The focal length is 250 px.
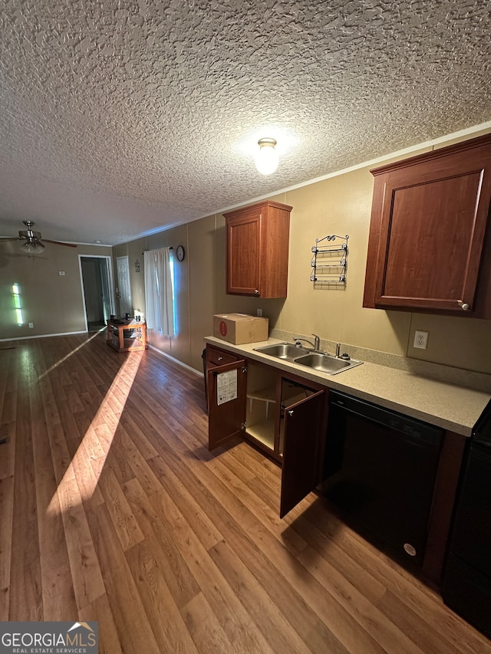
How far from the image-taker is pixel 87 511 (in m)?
1.67

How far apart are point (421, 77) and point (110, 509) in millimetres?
2908

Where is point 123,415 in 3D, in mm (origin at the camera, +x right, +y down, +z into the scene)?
(-1371, 995, 2863)

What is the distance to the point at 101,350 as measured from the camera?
211 inches

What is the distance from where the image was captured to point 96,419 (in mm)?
2781

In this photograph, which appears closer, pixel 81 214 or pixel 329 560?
pixel 329 560

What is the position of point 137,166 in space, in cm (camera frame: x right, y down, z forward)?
(-88, -130, 207)

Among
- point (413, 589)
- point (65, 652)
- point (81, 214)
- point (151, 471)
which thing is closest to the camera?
point (65, 652)

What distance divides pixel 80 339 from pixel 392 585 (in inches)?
276

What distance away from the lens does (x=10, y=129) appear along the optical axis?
5.02 ft

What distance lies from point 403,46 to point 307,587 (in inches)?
94.7

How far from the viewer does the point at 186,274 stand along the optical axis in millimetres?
4102

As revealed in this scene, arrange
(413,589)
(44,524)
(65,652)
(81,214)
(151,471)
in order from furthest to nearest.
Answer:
(81,214)
(151,471)
(44,524)
(413,589)
(65,652)

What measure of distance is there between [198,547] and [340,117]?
101 inches

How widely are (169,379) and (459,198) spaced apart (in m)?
3.75

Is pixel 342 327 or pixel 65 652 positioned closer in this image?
pixel 65 652

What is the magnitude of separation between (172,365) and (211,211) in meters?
2.67

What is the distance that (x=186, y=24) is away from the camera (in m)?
0.88

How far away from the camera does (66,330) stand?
6.62m

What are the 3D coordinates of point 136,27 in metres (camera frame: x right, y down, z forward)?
(-0.39, -1.06, 0.90)

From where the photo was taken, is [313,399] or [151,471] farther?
[151,471]

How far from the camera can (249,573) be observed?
1.33m

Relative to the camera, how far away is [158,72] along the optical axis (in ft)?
3.63
